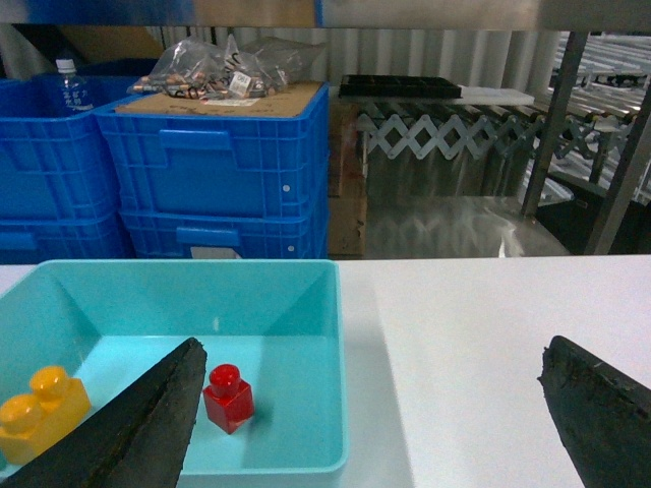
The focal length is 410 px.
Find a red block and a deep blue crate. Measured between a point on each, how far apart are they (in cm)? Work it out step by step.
Red block: at (227, 397), depth ≈ 35.1 cm
Deep blue crate: at (188, 165), depth ≈ 62.3 cm
Difference in the image plane ≈ 28.9 cm
Depth difference = 62.3 - 35.1 = 27.2 cm
Straight-line distance = √(difference in the image plane² + depth difference²) = √(28.9² + 27.2²) = 39.7 cm
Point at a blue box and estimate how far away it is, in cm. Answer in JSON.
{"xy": [103, 319], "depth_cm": 46.5}
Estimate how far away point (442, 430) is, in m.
0.381
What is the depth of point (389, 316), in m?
0.523
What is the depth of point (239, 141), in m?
0.598
